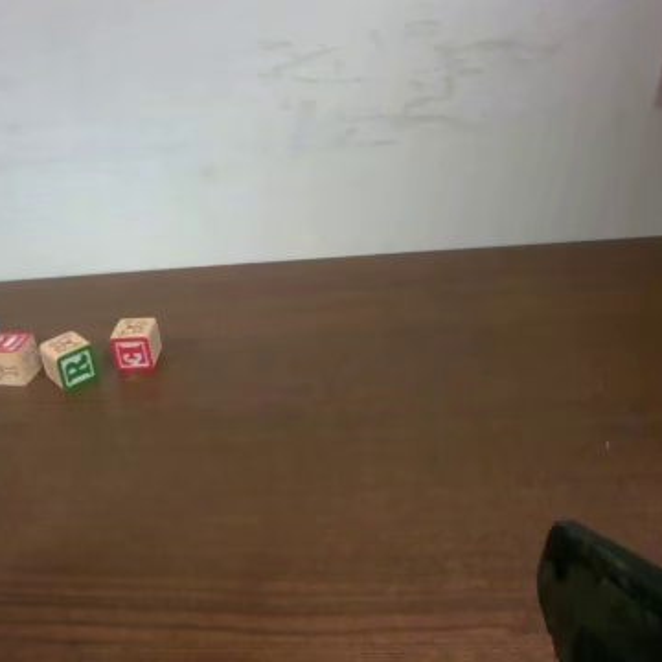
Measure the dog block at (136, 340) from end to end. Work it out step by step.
True span: about 4.0 cm
Opposite edges: (136, 319), (136, 370)
Span in the image = 370 - 319 = 51 px
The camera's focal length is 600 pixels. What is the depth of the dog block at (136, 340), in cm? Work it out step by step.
Depth = focal length * true span / span in the image = 600 * 4.0 / 51 = 47.1 cm
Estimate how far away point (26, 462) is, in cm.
38.4
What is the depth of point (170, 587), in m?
0.291
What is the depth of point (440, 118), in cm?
55.7
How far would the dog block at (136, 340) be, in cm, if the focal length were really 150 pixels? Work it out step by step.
Depth = focal length * true span / span in the image = 150 * 4.0 / 51 = 11.8 cm
